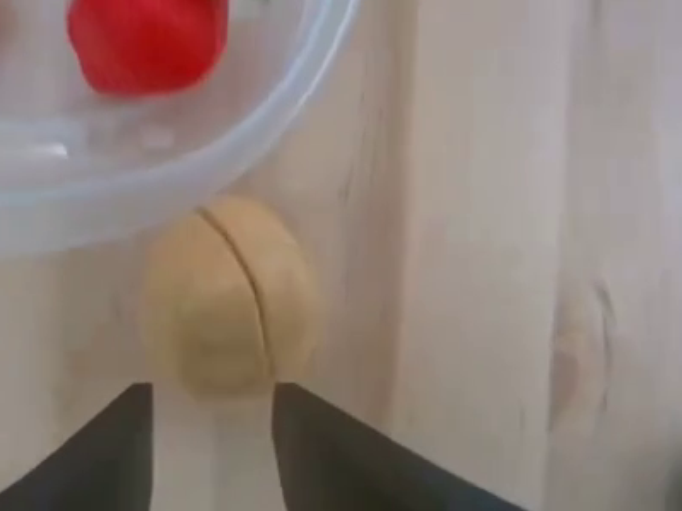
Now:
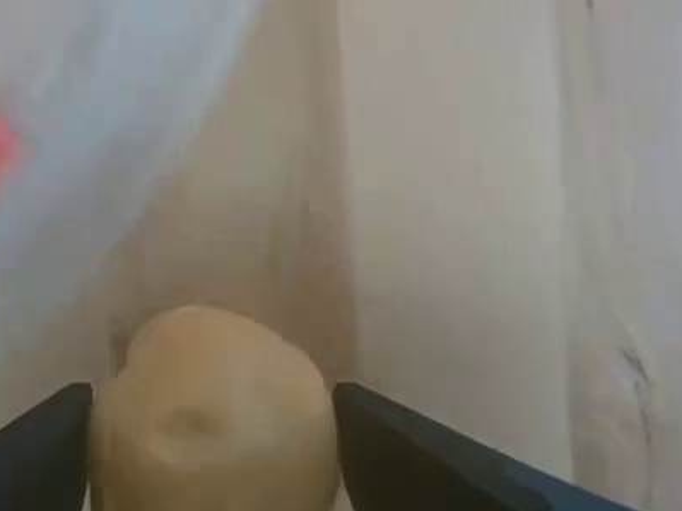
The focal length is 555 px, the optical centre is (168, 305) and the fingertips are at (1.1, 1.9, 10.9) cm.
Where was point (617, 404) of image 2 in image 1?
[586, 326]
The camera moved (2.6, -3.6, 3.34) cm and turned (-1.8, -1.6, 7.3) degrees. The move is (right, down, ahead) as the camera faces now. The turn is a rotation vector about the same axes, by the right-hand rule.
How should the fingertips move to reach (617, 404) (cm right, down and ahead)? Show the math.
Match in image 1: (586, 326)
Lens distortion: small
With the camera's turn undone = (586, 326) rotated by (1.8, 1.6, -7.3) degrees = (609, 253)
Shift in y = 253 - 404 = -151 px
Pixels from centre = 253 - 305 = -52 px
Depth = (focal length * move down - pixels from centre * move ahead) / shift = (555 * (-3.6) - (-52) * 3.34) / (-151) = (-1998 - (-173.68)) / (-151) = -1824.32 / (-151) = 12.1 cm
Right of the camera = (x - centre x) * depth / focal length = (617 - 168) * 12.1 / 555 = 9.8 cm
Down from the camera = (y - centre y) * depth / focal length = (404 - 305) * 12.1 / 555 = 2.2 cm
Offset = (right, down, depth) - fingertips = (9.8, 2.2, 12.1) - (1.1, 1.9, 10.9) = (8.7, 0.3, 1.2) cm
Between the fingers? no
